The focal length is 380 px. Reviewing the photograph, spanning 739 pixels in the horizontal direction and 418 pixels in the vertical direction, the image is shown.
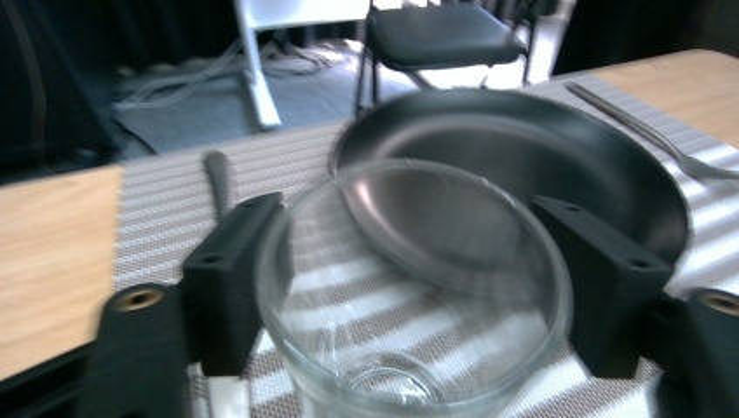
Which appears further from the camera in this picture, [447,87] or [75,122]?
[75,122]

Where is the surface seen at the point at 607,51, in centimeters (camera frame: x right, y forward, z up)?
(75.9, 119.8, 50.5)

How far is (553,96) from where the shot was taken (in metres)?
0.36

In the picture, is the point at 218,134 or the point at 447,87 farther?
the point at 218,134

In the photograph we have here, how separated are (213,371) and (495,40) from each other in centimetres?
100.5

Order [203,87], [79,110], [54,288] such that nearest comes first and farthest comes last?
[54,288] → [79,110] → [203,87]

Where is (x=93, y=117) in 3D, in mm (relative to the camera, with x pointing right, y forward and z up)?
(-857, 1162, 285)

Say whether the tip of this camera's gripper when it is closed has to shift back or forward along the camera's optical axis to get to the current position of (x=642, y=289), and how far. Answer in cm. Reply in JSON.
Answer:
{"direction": "back", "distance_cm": 4.4}

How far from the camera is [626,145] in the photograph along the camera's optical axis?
25.4cm

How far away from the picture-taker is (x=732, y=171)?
0.912 ft

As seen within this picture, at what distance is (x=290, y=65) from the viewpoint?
1.80 meters

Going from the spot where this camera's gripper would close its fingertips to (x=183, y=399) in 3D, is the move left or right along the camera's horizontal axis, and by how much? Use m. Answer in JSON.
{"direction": "left", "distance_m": 0.033}

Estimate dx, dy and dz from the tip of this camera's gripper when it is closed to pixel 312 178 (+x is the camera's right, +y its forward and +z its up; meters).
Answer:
(-0.050, 0.155, 0.029)

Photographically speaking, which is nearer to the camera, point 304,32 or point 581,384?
point 581,384

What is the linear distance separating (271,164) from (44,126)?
4.086 feet

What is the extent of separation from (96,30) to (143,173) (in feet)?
5.58

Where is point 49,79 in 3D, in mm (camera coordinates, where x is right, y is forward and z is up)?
(-899, 1054, 366)

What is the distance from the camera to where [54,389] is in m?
0.06

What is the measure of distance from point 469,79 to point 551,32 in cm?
92.8

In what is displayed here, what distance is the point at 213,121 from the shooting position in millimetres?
1450

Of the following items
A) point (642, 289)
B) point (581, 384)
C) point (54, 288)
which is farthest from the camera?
point (54, 288)

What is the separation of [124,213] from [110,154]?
1250mm

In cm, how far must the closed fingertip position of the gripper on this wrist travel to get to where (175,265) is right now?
15.7

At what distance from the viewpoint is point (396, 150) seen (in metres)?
0.27

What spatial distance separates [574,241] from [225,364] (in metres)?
0.08

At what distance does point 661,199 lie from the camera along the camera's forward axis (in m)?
0.22

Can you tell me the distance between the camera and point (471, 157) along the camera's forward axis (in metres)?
0.27
